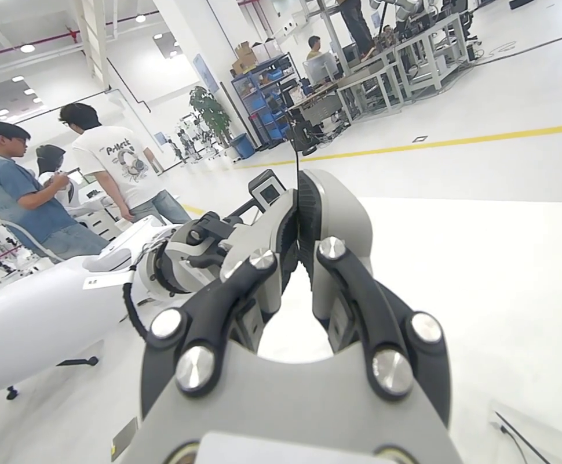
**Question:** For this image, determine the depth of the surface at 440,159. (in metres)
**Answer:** 1.94

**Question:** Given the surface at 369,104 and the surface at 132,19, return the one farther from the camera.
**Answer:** surface at 132,19

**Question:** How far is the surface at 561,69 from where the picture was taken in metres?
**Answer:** 2.06

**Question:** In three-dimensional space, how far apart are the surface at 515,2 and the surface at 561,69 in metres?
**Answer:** 3.50

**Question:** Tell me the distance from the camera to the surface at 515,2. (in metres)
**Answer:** 3.76

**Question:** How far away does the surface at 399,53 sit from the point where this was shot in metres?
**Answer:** 3.19

